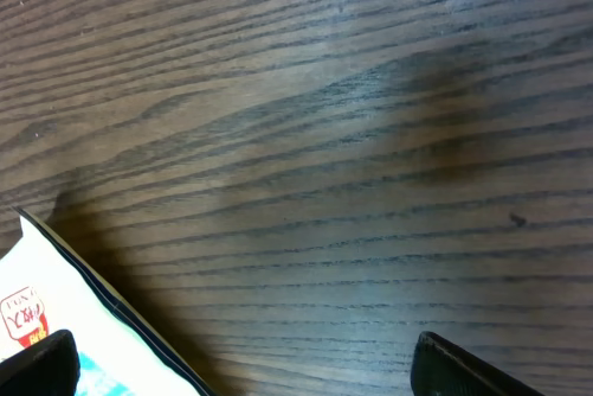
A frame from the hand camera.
How much more must the gripper move forward for its fingers to be level with the packet? Tell me briefly.
Answer: It's 74 mm.
Is the packet leftward or rightward of the gripper? Tell me briefly.
Answer: For the packet, it's left.
